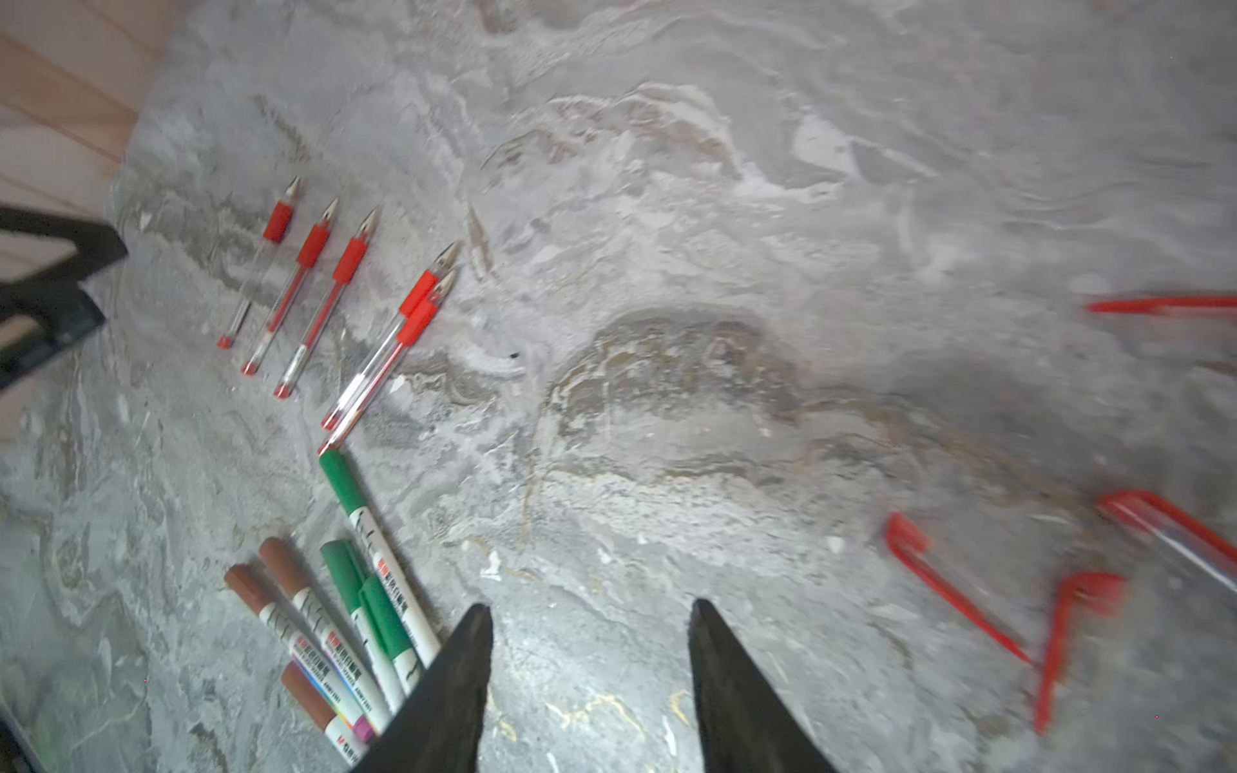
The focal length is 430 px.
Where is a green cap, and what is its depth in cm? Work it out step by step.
Pixel: (332, 460)
Edges: (327, 450), (356, 509)
Apparent size = sqrt((356 - 327)^2 + (509 - 450)^2) = 66 px
True size: about 4.2 cm
Depth = focal length * true size / apparent size = 430 * 4.2 / 66 = 27.4 cm
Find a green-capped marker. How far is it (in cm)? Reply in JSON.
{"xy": [375, 602], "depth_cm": 23.4}
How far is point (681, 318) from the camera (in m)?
0.21
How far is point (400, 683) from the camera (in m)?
0.22
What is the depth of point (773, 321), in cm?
19.3
